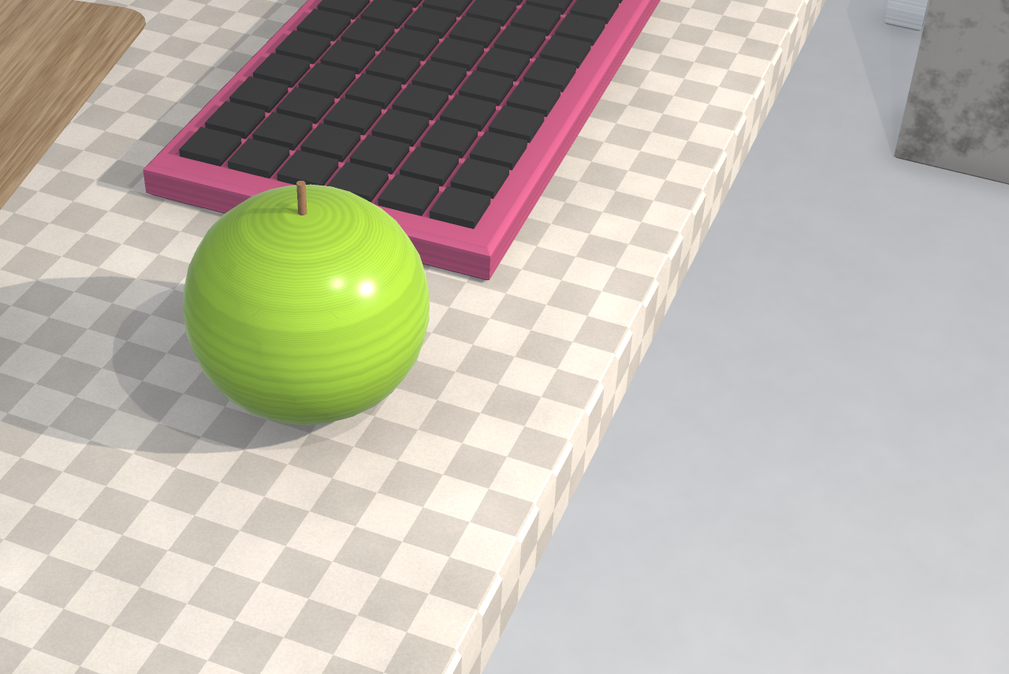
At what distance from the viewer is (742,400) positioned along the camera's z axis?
1572mm

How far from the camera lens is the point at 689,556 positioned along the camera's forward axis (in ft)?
4.632

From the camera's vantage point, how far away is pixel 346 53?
61.8cm

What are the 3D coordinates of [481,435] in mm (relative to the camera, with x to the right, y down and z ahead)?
(-7, 30, 482)

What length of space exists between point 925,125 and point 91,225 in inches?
58.09

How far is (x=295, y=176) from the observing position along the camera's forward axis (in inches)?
21.77

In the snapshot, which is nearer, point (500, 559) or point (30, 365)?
point (500, 559)

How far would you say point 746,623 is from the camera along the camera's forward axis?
53.41 inches

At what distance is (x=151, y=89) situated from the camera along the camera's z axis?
2.049ft

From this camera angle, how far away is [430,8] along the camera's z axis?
651 millimetres

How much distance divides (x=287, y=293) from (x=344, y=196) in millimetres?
41

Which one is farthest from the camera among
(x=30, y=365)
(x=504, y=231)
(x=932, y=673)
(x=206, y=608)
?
(x=932, y=673)

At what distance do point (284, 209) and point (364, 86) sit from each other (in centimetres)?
15.8

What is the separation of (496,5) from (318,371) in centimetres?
25.8

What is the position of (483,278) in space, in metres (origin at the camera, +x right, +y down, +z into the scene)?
(-0.007, -0.020, 0.537)

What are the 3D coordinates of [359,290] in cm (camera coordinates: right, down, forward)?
(-4.0, -1.3, 44.3)

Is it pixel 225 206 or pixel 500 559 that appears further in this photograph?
pixel 225 206

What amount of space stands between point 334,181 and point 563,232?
82mm

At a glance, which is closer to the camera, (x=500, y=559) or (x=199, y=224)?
(x=500, y=559)

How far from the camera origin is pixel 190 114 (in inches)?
24.08

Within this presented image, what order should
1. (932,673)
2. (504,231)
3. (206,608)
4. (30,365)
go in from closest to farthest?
(206,608)
(30,365)
(504,231)
(932,673)

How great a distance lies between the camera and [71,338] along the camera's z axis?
50.9 cm

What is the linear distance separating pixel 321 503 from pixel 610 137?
217mm
